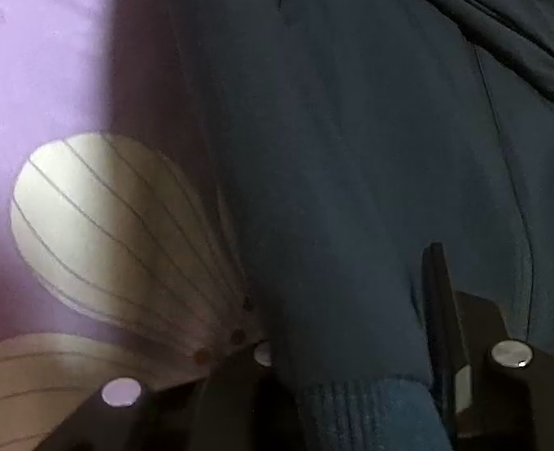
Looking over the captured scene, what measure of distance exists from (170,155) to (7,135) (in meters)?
0.059

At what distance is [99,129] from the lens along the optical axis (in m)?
0.163

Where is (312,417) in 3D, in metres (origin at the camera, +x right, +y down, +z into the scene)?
(0.004, 0.028, 0.069)

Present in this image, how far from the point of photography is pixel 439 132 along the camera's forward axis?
0.256 meters

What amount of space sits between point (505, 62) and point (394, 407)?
346 millimetres

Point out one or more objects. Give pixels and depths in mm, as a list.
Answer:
- jacket [357,102]: 227 mm

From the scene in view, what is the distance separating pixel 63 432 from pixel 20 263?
0.083m

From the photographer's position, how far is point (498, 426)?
0.070m

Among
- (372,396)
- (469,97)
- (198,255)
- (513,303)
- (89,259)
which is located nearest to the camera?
(372,396)

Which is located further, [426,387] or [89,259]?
[89,259]

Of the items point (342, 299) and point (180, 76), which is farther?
point (180, 76)

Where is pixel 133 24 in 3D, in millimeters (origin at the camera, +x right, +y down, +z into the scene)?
(-59, -74, 179)

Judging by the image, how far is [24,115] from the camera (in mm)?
147

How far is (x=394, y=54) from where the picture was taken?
10.06 inches

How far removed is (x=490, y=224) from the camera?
0.256m

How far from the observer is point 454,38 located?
1.000ft

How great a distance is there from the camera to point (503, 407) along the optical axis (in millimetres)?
73
